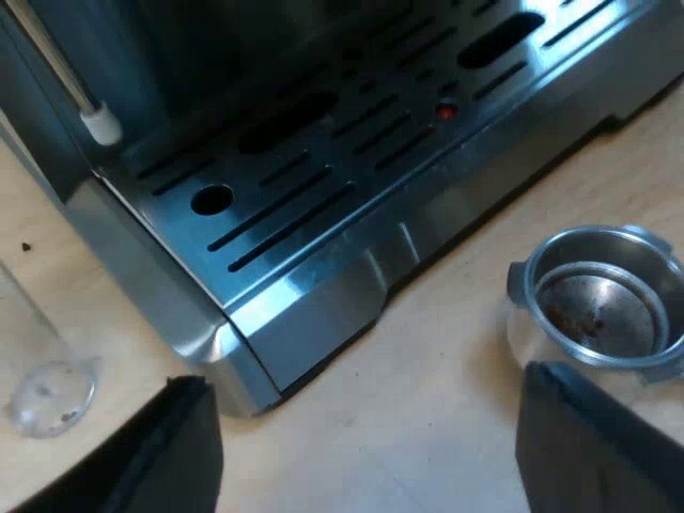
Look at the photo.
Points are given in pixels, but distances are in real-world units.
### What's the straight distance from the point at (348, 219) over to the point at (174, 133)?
Looks like 11 centimetres.

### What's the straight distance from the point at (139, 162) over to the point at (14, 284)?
Looks like 9 centimetres.

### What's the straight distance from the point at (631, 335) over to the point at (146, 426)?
Looks like 20 centimetres.

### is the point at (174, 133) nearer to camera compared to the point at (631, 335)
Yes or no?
no

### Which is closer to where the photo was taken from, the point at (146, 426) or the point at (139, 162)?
Going with the point at (146, 426).

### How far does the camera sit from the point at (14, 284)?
Maybe 25 centimetres.

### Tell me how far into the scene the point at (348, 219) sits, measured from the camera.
It's roughly 27 centimetres from the lens.

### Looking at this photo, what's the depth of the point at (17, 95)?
Roughly 27 centimetres.

